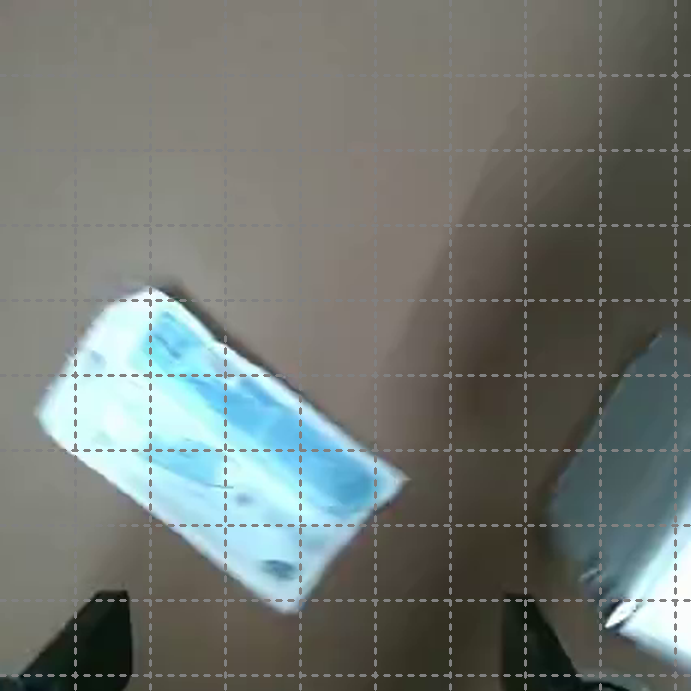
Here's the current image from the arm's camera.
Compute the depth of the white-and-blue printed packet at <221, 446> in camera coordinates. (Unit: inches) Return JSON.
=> {"value_in": 18}
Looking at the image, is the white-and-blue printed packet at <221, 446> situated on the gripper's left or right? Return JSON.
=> {"value": "left"}
